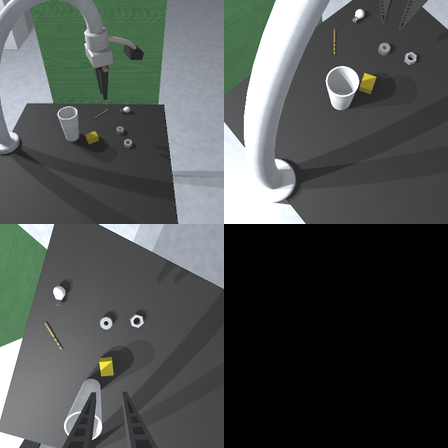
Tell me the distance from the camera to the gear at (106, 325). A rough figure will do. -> around 28 cm
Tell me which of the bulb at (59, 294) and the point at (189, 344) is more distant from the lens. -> the point at (189, 344)
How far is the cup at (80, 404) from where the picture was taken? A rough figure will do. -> around 24 cm
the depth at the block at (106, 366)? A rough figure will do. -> around 30 cm
